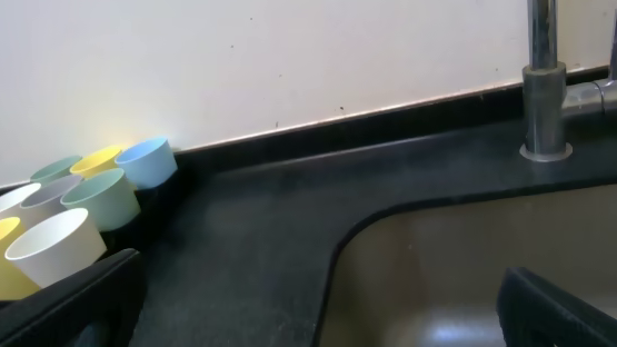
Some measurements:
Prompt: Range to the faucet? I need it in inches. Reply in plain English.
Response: Around 13.8 inches.

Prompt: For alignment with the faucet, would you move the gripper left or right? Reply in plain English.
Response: Easy: right.

